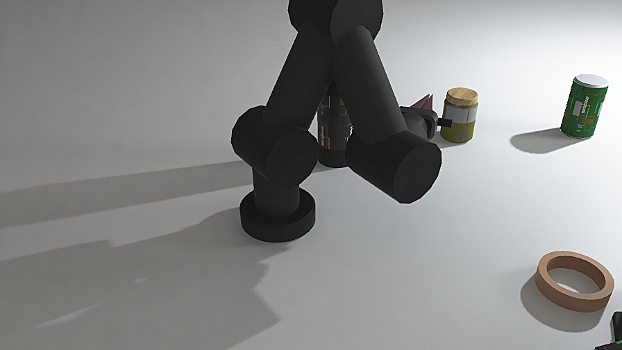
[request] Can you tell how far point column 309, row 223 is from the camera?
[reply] 84.5 centimetres
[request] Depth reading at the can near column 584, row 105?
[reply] 106.8 centimetres
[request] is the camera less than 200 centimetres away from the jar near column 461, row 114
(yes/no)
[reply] yes
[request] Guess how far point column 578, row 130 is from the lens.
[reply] 109.8 centimetres
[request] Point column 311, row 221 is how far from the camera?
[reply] 85.0 centimetres
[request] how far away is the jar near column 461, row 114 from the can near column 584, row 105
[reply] 25.3 centimetres
